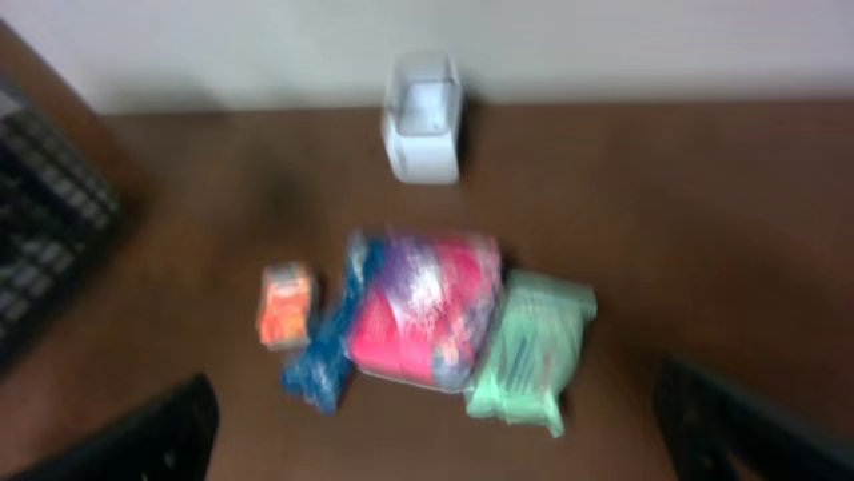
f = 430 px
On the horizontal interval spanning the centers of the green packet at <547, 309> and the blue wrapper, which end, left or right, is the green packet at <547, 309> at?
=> Right.
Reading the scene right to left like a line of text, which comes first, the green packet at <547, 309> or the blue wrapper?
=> The green packet.
